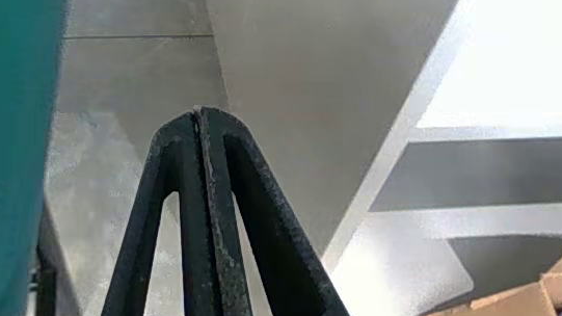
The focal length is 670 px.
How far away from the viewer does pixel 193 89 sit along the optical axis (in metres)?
1.030

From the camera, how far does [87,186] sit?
0.895m

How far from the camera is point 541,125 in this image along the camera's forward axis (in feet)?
1.636

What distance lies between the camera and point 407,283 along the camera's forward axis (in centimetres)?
80.4

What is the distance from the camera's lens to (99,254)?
0.836 metres

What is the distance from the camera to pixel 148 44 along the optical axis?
1083 millimetres

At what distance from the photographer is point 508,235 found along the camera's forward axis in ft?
2.854

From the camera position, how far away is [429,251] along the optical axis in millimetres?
836
